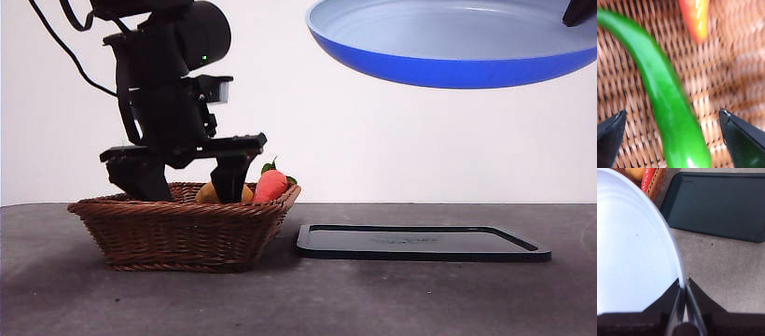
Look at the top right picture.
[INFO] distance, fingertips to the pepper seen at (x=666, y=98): 14 mm.
